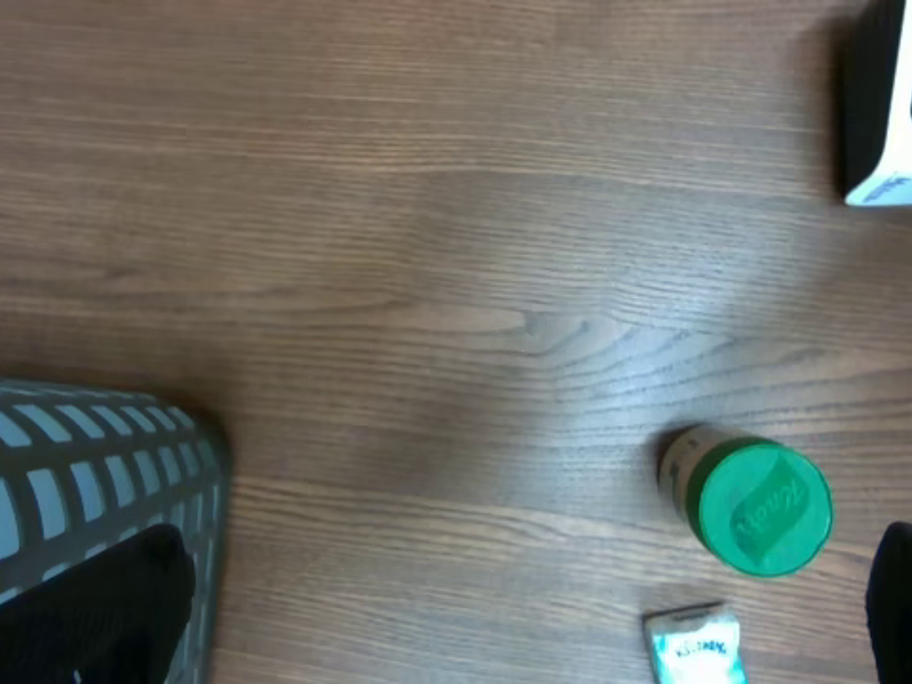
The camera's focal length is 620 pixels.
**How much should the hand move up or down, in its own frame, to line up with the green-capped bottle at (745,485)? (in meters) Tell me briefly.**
Shift 0.121 m down.

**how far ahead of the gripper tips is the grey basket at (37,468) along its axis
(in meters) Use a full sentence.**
The axial distance from the jaws to the grey basket at (37,468) is 0.091 m.

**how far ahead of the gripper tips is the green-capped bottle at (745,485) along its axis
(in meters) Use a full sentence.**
The axial distance from the jaws to the green-capped bottle at (745,485) is 0.167 m.

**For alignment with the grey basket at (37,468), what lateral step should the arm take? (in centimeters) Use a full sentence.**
The arm's lateral step to align the jaws with the grey basket at (37,468) is 14.9 cm to the left.

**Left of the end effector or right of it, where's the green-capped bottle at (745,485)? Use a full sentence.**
The green-capped bottle at (745,485) is positioned to the gripper's right.

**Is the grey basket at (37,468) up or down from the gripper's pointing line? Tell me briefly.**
It's down in the gripper's frame.

